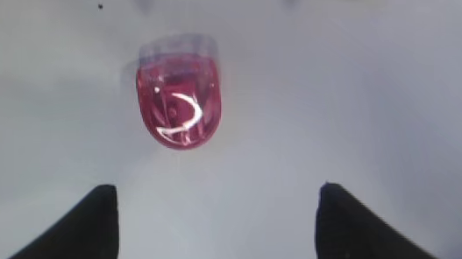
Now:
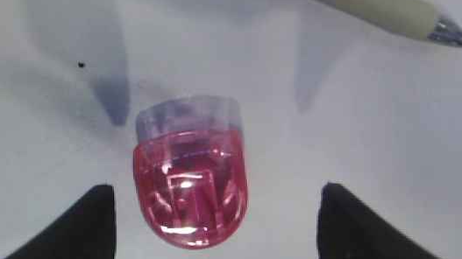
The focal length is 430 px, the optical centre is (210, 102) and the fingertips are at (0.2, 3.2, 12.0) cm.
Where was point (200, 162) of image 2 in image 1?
[186, 79]
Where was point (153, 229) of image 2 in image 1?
[151, 132]
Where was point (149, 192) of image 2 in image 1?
[148, 103]
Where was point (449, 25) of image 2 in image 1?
out of view
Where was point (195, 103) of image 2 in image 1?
[183, 40]
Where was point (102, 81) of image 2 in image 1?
[115, 21]
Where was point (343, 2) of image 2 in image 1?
out of view
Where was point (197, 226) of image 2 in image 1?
[184, 131]
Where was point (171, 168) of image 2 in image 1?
[164, 84]
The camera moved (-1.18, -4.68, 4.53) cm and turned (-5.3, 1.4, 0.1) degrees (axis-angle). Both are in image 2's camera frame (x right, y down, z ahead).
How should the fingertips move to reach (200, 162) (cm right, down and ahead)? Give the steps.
Match in image 1: (186, 79)
Lens distortion: small
Without the rotation = (186, 79) rotated by (5.3, -1.4, -0.1) degrees = (175, 39)
Shift in y = 39 - 162 = -123 px
Pixels from centre = 39 - 102 = -63 px
Depth = (focal length * move down - pixels from centre * move ahead) / shift = (430 * (-4.68) - (-63) * 4.53) / (-123) = (-2012.4 - (-285.39)) / (-123) = -1727.01 / (-123) = 14.0 cm
Right of the camera = (x - centre x) * depth / focal length = (200 - 210) * 14.0 / 430 = -0.3 cm
Down from the camera = (y - centre y) * depth / focal length = (162 - 102) * 14.0 / 430 = 2.0 cm
Offset = (right, down, depth) - fingertips = (-0.3, 2.0, 14.0) - (0.2, 3.2, 12.0) = (-0.5, -1.2, 2.0) cm
Between the fingers? no
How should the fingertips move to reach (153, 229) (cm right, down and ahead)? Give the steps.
Match in image 1: (151, 132)
Lens distortion: small
Without the rotation = (151, 132) rotated by (5.3, -1.4, -0.1) degrees = (140, 92)
Shift in y = 92 - 229 = -137 px
Pixels from centre = 92 - 102 = -10 px
Depth = (focal length * move down - pixels from centre * move ahead) / shift = (430 * (-4.68) - (-10) * 4.53) / (-137) = (-2012.4 - (-45.3)) / (-137) = -1967.1 / (-137) = 14.4 cm
Right of the camera = (x - centre x) * depth / focal length = (153 - 210) * 14.4 / 430 = -1.9 cm
Down from the camera = (y - centre y) * depth / focal length = (229 - 102) * 14.4 / 430 = 4.3 cm
Offset = (right, down, depth) - fingertips = (-1.9, 4.3, 14.4) - (0.2, 3.2, 12.0) = (-2.1, 1.1, 2.4) cm
Between the fingers? no
